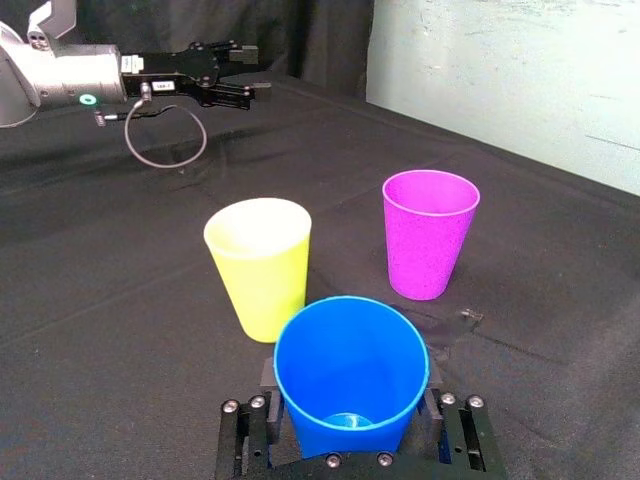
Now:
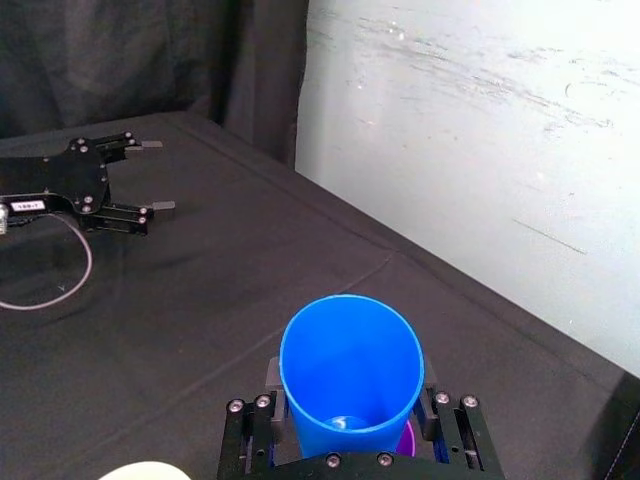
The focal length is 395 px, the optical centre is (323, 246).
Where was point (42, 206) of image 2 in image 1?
[172, 87]
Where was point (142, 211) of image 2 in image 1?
[246, 88]
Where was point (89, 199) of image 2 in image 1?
[207, 78]
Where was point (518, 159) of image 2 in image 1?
[590, 70]
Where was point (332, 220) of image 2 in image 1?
[402, 130]
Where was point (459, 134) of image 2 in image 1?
[527, 58]
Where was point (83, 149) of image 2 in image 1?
[199, 48]
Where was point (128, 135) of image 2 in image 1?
[231, 42]
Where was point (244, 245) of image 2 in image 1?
[324, 146]
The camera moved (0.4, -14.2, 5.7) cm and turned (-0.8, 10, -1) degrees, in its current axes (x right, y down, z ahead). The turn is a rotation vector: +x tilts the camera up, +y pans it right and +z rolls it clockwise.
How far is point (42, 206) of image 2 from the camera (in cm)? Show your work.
Match in image 1: (172, 87)
Lens distortion: small
Corrected for the turn = (172, 87) rotated by (0.8, -10, 1) degrees = (88, 63)
Shift in y = 63 - 206 = -143 px
Pixels from centre = 63 - 246 = -183 px
Depth = (focal length × move down - pixels from centre × move ahead) / shift = (395 × (-14.2) - (-183) × 5.7) / (-143) = (-5609 - (-1043.1)) / (-143) = -4565.9 / (-143) = 31.9 cm
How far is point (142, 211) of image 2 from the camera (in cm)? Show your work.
Match in image 1: (246, 88)
Lens distortion: small
Corrected for the turn = (246, 88) rotated by (0.8, -10, 1) degrees = (173, 71)
Shift in y = 71 - 211 = -140 px
Pixels from centre = 71 - 246 = -175 px
Depth = (focal length × move down - pixels from centre × move ahead) / shift = (395 × (-14.2) - (-175) × 5.7) / (-140) = (-5609 - (-997.5)) / (-140) = -4611.5 / (-140) = 32.9 cm
